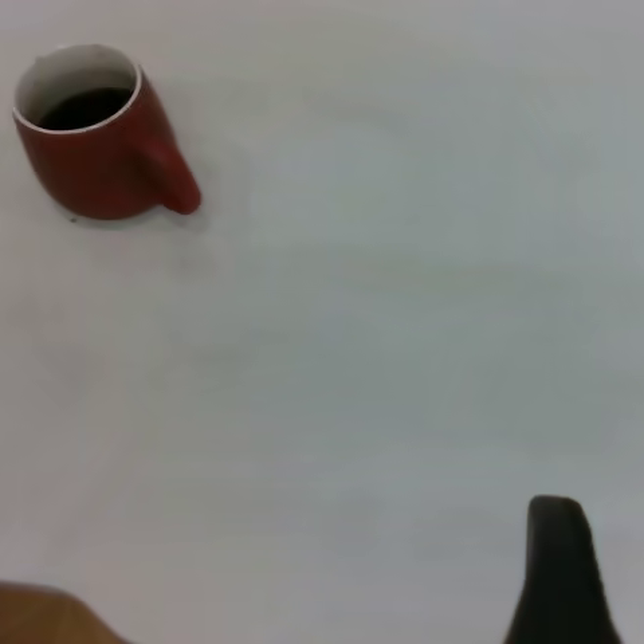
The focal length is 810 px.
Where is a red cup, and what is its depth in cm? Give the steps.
Pixel: (94, 153)
Opposite edges: (33, 171), (165, 113)
Size in the image = sqrt((165 - 33)^2 + (171 - 113)^2) = 144 px
Real size ≈ 9.4 cm
Depth = focal length * real size / size in the image = 810 * 9.4 / 144 = 52.9 cm
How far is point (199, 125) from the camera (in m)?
0.619
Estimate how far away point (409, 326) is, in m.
0.547
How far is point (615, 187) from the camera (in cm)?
61.0
